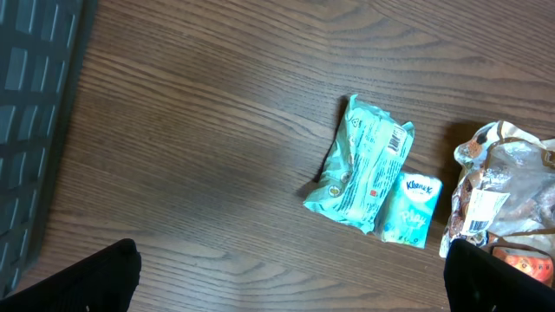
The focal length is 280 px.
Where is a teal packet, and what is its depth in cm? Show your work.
Location: (373, 143)
Opposite edges: (336, 221), (385, 112)
Size in the image = √((385 - 336)² + (221 - 112)²) = 120 px
Actual size ≈ 11.9 cm
Depth = focal length · actual size / size in the image = 280 · 11.9 / 120 = 27.8 cm
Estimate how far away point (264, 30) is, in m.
0.275
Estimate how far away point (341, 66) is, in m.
0.286
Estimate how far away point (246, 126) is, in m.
0.287
